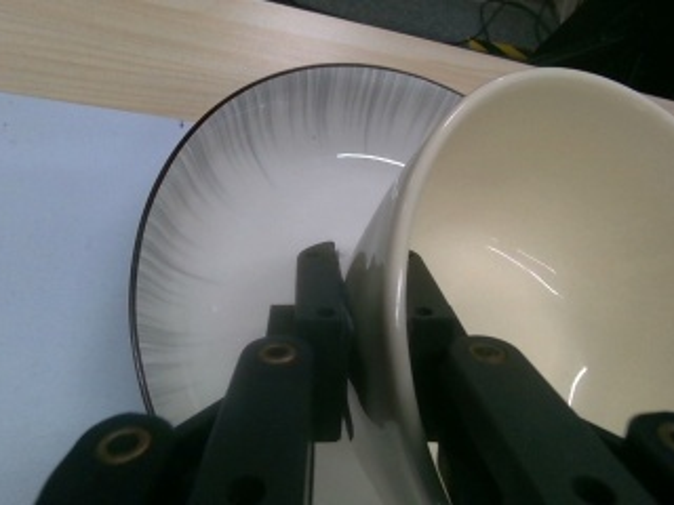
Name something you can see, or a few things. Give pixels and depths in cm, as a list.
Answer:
- saucer (234,276): 14.8 cm

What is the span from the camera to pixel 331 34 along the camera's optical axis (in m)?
0.25

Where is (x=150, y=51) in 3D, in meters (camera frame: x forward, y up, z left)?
(0.203, 0.092, 0.085)

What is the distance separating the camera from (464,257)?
143mm

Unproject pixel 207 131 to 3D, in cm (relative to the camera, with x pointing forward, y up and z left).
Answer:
(13.9, 3.7, 4.0)

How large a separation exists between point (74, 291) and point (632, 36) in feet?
4.40

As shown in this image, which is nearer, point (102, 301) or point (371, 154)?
point (102, 301)

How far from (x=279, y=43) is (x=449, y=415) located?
0.710 ft

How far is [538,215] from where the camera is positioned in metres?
0.14

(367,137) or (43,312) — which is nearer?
(43,312)

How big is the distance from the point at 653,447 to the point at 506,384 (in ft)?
0.05

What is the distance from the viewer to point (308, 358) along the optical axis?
0.224 feet

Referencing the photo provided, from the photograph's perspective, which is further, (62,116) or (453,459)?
(62,116)

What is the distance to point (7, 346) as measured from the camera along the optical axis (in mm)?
123

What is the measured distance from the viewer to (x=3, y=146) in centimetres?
14.1

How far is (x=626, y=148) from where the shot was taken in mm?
108

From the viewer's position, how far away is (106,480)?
0.164ft

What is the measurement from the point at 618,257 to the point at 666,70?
4.166 feet
